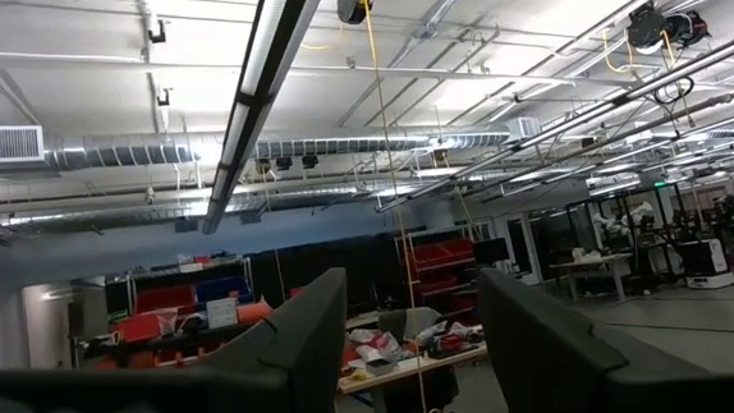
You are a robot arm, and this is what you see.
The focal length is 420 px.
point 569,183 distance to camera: 612.3 cm.
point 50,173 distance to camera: 359.1 cm.
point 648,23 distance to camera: 351.6 cm.
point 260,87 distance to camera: 197.5 cm.
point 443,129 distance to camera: 489.3 cm.
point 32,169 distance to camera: 337.2 cm.
